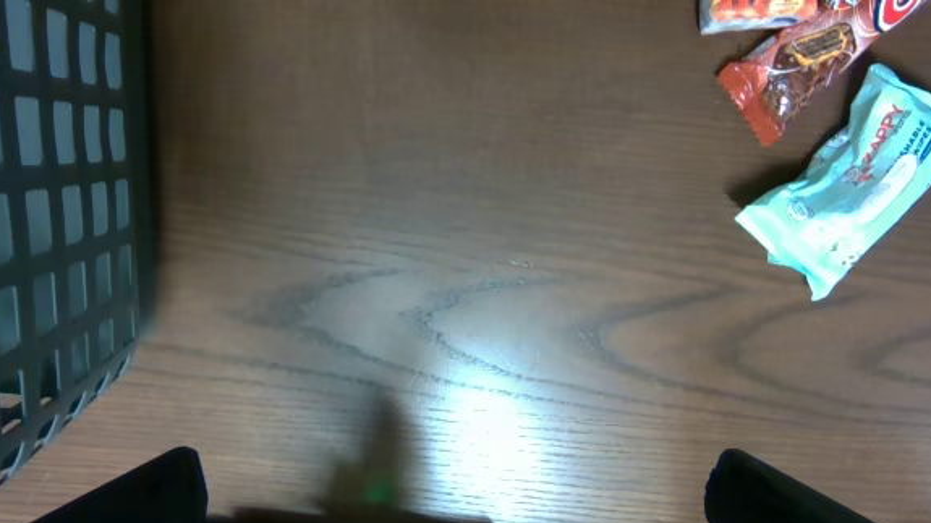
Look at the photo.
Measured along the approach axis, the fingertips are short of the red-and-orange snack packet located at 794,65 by 24.5 cm.
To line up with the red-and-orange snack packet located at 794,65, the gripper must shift right.
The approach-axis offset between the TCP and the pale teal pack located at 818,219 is 21.0 cm.
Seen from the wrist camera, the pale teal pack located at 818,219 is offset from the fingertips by 20.4 cm right.
